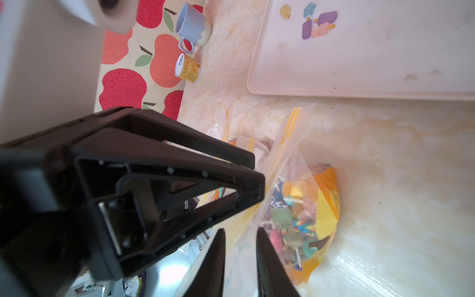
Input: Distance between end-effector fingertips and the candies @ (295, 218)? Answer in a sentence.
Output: The candies @ (295, 218) lies roughly 0.108 m from the fingertips.
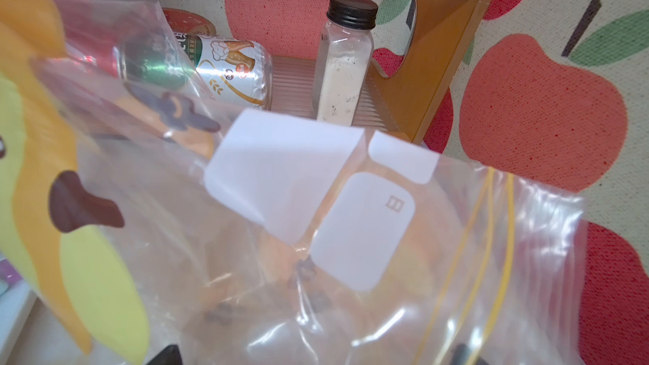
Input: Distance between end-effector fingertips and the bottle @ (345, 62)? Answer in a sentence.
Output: The bottle @ (345, 62) lies roughly 0.232 m from the fingertips.
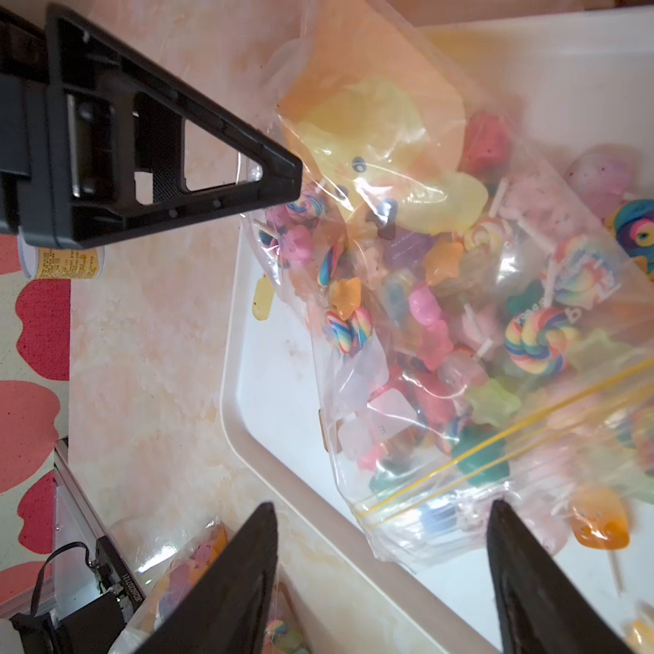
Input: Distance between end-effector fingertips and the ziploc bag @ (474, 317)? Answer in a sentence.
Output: The ziploc bag @ (474, 317) lies roughly 0.084 m from the fingertips.
